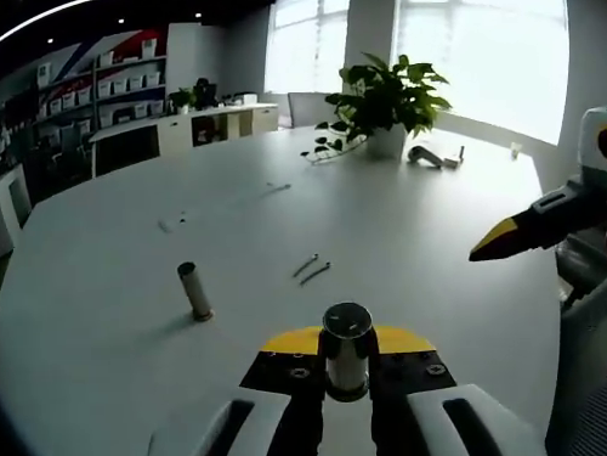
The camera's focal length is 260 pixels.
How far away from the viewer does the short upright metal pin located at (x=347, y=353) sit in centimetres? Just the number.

9.7

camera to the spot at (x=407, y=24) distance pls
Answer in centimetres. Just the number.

186.1

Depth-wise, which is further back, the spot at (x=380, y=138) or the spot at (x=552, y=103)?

spot at (x=552, y=103)

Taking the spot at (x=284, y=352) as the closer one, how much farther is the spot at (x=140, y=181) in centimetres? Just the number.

53.0

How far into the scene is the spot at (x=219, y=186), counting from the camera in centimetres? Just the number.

57.3

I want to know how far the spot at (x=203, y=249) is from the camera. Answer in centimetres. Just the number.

36.3

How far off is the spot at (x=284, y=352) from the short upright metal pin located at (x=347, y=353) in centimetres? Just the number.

2.7

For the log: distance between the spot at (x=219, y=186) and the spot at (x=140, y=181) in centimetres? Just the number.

27.7

